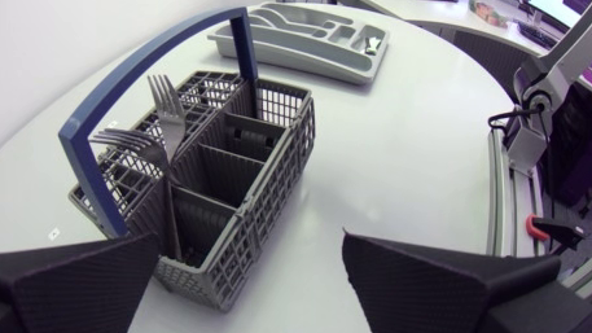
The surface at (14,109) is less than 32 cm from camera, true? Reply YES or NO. NO
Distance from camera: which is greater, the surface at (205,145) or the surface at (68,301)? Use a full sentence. Of the surface at (205,145) and the surface at (68,301), the one sitting further away is the surface at (205,145).
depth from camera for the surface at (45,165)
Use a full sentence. The z-distance from the camera to the surface at (45,165) is 37.4 cm.
